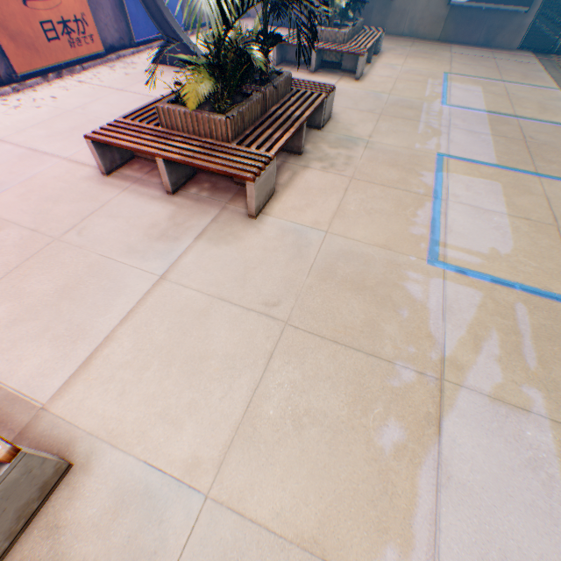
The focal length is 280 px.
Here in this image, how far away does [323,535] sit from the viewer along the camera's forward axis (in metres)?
1.82

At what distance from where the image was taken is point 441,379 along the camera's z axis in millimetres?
2512

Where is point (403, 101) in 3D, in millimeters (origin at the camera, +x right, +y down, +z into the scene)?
(3113, -4531, 7090)

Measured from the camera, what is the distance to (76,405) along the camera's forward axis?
2.26 meters

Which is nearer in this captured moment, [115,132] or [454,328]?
[454,328]

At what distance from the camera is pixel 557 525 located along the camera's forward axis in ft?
6.21

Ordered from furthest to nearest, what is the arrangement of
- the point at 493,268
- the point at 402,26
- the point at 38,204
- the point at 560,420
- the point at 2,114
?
1. the point at 402,26
2. the point at 2,114
3. the point at 38,204
4. the point at 493,268
5. the point at 560,420

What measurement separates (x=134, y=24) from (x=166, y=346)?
35.3ft

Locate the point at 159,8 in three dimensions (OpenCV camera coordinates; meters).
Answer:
(-3.07, -6.94, 7.15)

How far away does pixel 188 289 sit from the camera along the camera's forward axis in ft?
9.97

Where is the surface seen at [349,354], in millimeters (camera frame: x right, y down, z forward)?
(644, 694, 2627)

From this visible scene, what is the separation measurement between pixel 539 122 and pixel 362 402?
27.1ft

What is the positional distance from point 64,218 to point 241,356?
10.3 ft

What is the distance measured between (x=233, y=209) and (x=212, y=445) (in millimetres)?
2913

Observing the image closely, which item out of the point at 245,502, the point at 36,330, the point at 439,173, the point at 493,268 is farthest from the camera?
the point at 439,173

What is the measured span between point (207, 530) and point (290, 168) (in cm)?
462

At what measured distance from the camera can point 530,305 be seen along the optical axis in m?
3.08

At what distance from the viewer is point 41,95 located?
642 centimetres

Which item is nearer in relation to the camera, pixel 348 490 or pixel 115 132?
pixel 348 490

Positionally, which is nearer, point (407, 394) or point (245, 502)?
point (245, 502)

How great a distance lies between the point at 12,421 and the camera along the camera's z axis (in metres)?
2.17

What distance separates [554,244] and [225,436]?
469cm

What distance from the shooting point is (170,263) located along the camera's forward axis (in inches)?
129
